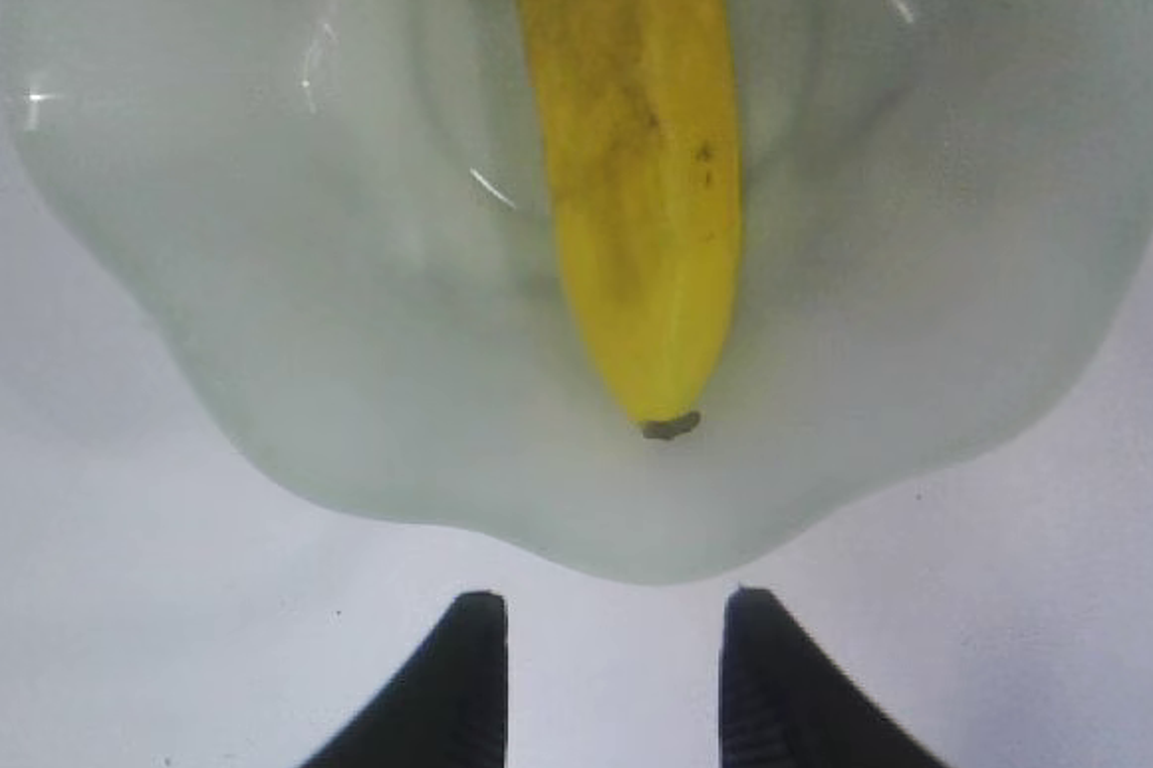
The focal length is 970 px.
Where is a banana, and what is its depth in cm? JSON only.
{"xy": [628, 50], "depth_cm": 17.9}
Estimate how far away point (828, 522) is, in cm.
23.4
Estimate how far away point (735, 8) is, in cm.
21.6
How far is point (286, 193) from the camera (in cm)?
22.4
